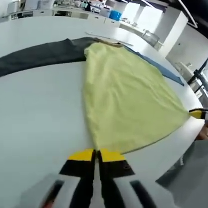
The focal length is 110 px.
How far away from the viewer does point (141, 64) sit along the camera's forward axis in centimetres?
38.0

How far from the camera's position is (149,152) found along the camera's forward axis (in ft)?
0.531

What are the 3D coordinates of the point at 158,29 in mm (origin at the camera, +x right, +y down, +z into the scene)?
(2404, -3168, 3265)

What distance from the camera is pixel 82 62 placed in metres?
0.249

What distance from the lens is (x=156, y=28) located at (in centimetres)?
333.8

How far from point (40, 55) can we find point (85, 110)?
192 millimetres

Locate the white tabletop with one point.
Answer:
(6,133)

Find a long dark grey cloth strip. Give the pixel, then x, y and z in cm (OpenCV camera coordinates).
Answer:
[32,58], at (-17.5, -11.5, 20.0)

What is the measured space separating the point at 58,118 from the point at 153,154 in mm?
172

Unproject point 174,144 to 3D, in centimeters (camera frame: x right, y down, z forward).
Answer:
(16.7, 9.3, 19.4)

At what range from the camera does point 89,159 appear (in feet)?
0.298

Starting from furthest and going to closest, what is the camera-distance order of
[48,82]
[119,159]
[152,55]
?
[152,55], [48,82], [119,159]

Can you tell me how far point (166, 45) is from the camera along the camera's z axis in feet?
10.970

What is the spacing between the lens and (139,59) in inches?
15.85

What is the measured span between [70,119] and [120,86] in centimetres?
13.8

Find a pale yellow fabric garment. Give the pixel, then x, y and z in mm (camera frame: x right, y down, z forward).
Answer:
(129,98), at (55, -12, 222)

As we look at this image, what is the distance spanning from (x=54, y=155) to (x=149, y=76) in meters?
0.353

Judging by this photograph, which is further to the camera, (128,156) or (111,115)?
(111,115)

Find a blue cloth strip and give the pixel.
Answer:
[159,68]

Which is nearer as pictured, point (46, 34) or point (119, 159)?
point (119, 159)

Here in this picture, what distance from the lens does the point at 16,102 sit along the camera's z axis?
12.8cm
